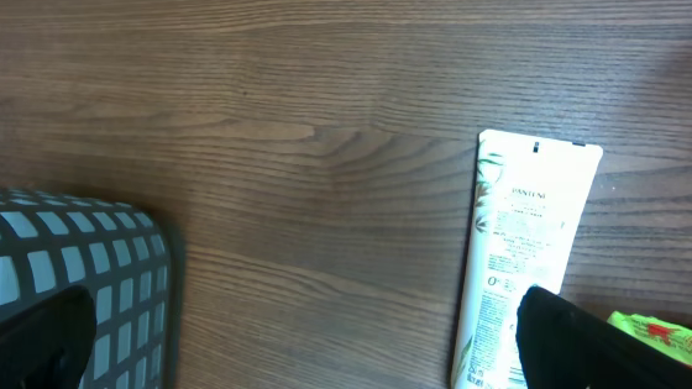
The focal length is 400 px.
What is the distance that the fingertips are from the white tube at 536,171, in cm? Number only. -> 24.9
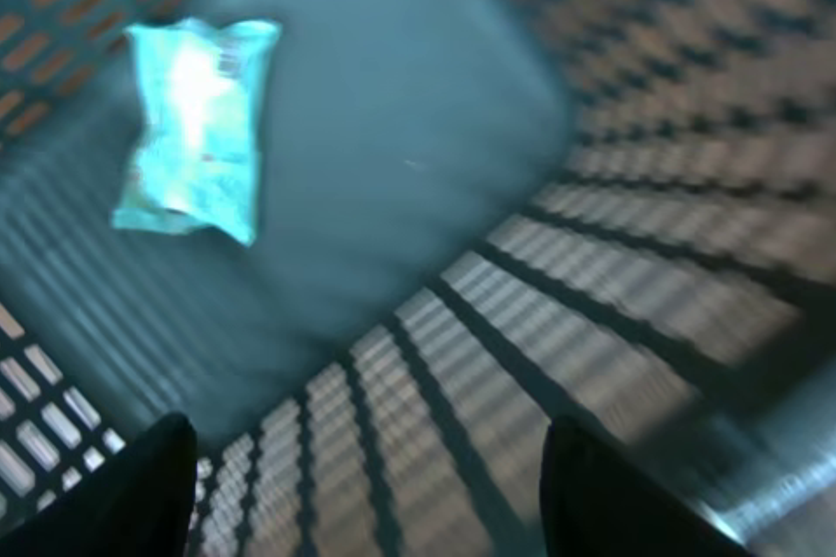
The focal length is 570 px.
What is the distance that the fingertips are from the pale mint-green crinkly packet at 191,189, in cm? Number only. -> 27.0
